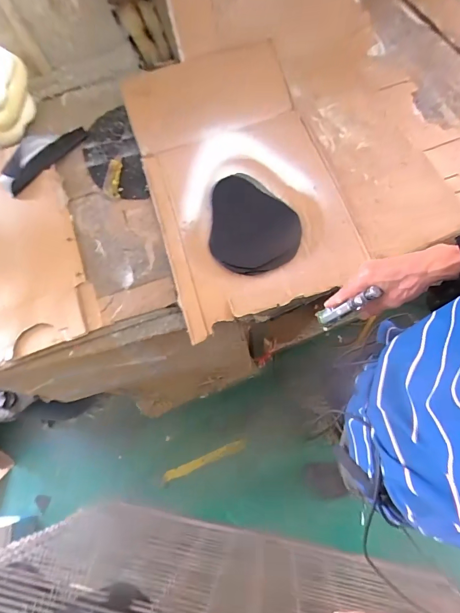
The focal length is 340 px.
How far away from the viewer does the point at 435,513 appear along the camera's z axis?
0.383 metres

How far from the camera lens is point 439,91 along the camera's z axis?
0.982m

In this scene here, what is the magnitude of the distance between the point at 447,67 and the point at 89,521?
5.923 ft

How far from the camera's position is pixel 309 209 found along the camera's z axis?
872 mm

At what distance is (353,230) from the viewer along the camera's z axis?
0.859 m

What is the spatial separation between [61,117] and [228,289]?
0.834 meters

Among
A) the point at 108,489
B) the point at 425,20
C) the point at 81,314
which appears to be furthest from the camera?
the point at 108,489

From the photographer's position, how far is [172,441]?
57.58 inches

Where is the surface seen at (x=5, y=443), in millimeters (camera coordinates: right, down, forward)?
(-982, 601, 1473)

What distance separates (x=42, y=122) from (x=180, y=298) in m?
0.801

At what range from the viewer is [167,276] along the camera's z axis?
2.793ft

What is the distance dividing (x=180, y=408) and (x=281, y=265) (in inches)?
36.58

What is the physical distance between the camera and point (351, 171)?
903 millimetres

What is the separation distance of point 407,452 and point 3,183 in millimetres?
1112

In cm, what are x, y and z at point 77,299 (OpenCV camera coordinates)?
(-37.6, -1.6, 83.1)

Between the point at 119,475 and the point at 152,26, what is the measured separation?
1.715 meters

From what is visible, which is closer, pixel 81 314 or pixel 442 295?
pixel 442 295

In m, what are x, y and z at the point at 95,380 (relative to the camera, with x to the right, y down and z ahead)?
(-0.411, 0.226, 1.032)

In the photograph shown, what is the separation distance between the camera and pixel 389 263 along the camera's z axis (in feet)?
1.592

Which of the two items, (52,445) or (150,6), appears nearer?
(150,6)

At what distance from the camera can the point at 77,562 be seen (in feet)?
2.598

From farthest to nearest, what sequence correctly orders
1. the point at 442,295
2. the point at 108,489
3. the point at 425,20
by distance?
the point at 108,489 → the point at 425,20 → the point at 442,295

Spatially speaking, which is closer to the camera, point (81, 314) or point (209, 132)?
point (81, 314)
